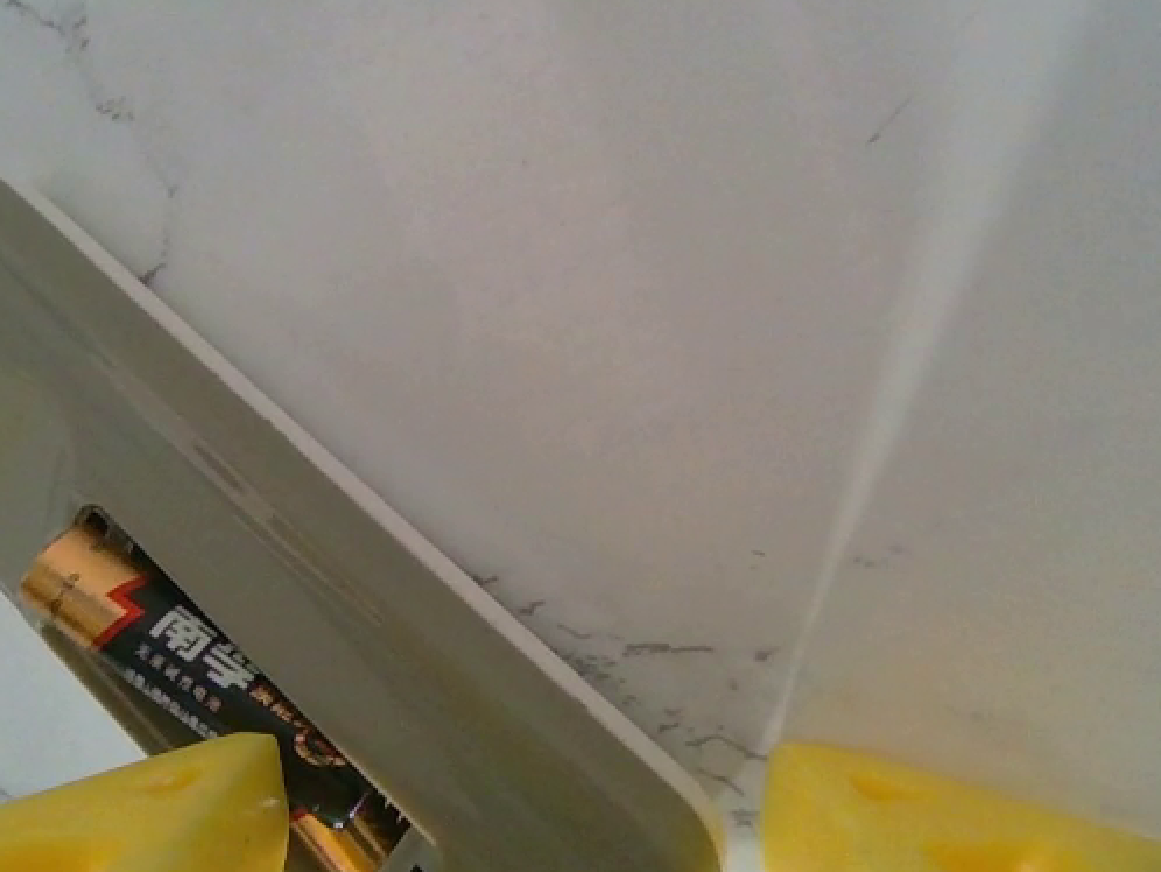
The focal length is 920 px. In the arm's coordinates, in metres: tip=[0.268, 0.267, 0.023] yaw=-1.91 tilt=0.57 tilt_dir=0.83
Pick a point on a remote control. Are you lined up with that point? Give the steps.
Remote control: pixel (362, 633)
Where the gripper would land: (527, 784)
Gap right in the image: about -0.017 m
Gap up in the image: about 0.014 m
Image right, in the arm's axes = (cos(yaw), sin(yaw)) = (cos(-1.91), sin(-1.91)) = (-0.333, -0.943)
Image up, in the arm's axes = (-sin(yaw), cos(yaw)) = (0.943, -0.333)
Move = gap right * image right + gap up * image up = -0.017 * (-0.333, -0.943) + 0.014 * (0.943, -0.333) = (0.019, 0.011) m
Goal = tip + move = (0.268, 0.267) + (0.019, 0.011) = (0.287, 0.278) m
Length of the move = sqrt(0.019^2 + 0.011^2) = 0.022 m
Lined up (within 0.02 m)? 0.022 >= 0.02, so no
